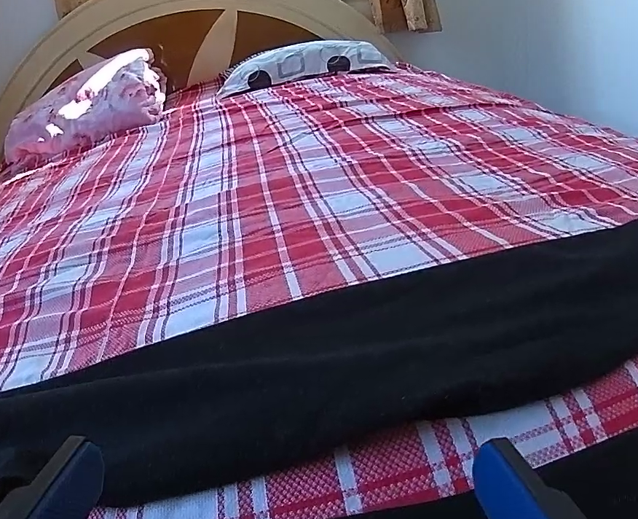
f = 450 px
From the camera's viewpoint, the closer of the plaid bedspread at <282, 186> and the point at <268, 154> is the plaid bedspread at <282, 186>.
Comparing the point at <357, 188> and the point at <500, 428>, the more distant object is the point at <357, 188>.
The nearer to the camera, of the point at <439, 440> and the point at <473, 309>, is the point at <439, 440>.
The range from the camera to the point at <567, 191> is 42.9 cm.
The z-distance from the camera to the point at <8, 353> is 34.0 cm.
